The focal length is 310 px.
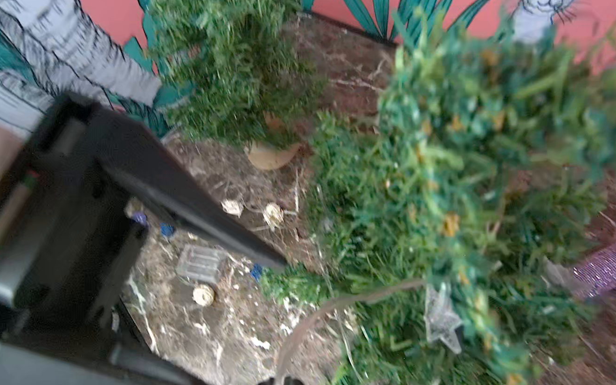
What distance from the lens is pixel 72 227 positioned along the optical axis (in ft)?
0.329

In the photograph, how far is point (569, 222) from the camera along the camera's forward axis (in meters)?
0.169

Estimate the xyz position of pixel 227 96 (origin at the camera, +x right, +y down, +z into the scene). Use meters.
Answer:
(-0.104, -0.112, 0.399)

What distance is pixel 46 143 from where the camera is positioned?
103 mm

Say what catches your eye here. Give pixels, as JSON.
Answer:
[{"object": "string light", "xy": [319, 314]}]

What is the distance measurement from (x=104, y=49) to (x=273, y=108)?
39.1 centimetres

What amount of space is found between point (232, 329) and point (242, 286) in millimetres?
64

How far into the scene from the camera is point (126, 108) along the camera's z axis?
0.659m

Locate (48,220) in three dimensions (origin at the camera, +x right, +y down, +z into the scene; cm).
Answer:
(-8.5, 0.9, 9.3)

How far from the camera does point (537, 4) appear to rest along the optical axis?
1.726ft

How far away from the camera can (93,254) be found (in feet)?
0.383

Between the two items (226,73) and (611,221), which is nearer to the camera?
(226,73)

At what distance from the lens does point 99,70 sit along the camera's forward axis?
584 millimetres

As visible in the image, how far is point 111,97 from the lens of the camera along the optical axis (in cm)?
62.4

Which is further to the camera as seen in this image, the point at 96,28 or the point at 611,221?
the point at 96,28

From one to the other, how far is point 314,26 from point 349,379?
0.747 m

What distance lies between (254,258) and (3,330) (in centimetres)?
9.2

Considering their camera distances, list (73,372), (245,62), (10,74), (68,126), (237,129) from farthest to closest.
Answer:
(10,74)
(237,129)
(245,62)
(68,126)
(73,372)
